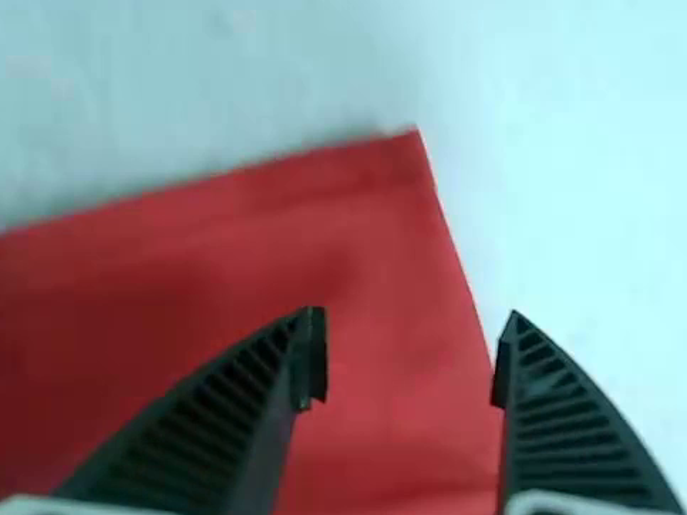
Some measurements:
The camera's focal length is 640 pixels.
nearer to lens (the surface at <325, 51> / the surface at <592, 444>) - The surface at <592, 444>.
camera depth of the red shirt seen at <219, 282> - 163 mm.
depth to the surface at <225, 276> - 163 mm.
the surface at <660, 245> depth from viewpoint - 166 mm.
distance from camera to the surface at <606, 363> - 171 mm.
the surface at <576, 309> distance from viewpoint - 168 mm.
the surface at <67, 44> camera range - 155 mm.
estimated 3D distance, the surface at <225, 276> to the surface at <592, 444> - 99 mm.
